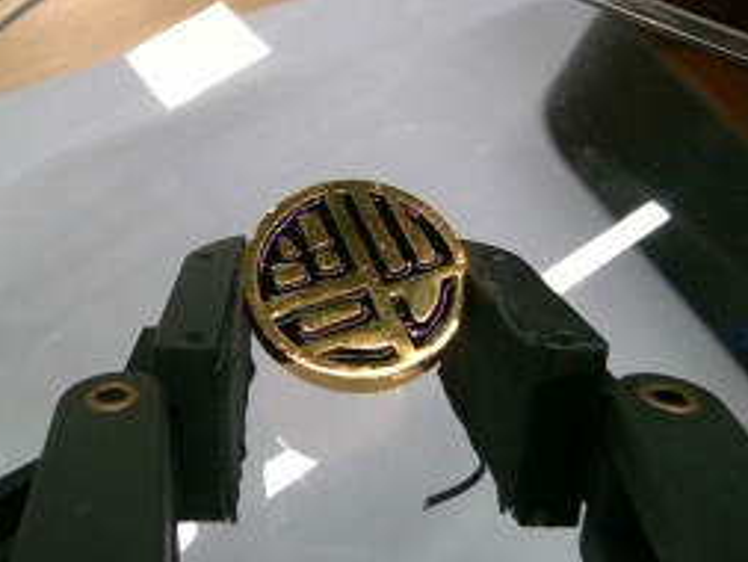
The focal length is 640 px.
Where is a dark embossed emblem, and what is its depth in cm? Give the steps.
Location: (353, 285)
Endpoints: (246, 286), (465, 286)
Span in pixels = 465 − 246 = 219 px
Actual span ≈ 3.1 cm
Distance from the camera = focal length × actual span ÷ span in pixels = 640 × 3.1 ÷ 219 = 9.1 cm
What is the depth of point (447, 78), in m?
0.288
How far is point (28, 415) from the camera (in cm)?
19.9
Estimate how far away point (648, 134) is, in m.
0.235
